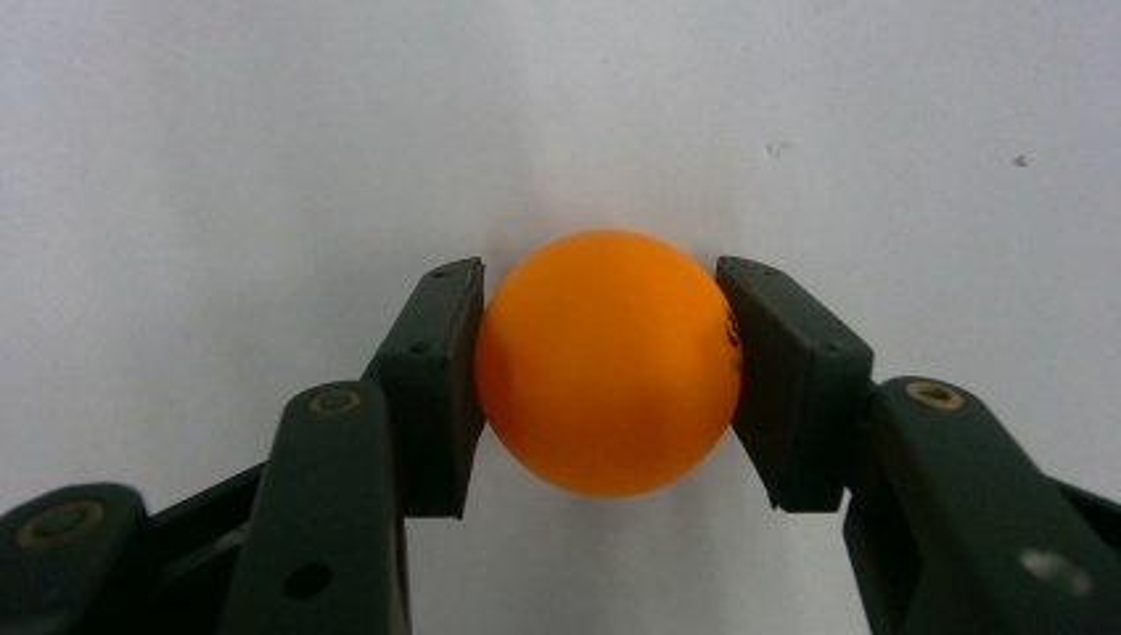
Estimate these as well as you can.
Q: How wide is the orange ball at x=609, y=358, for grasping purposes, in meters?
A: It's about 0.038 m across.
